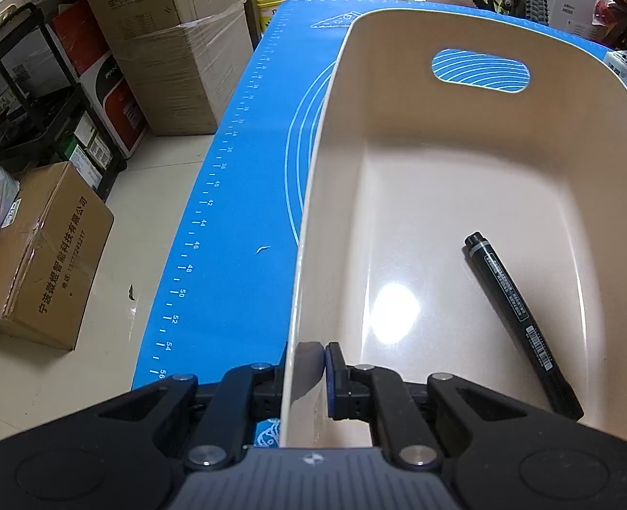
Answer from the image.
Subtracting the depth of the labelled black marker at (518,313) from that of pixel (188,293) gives 4.9 cm.
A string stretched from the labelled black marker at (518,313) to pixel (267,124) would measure 26.6 cm.
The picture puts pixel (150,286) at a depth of 76.8 cm.
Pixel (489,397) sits 7.5 cm from the camera.
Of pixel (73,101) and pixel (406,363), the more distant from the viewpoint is pixel (73,101).
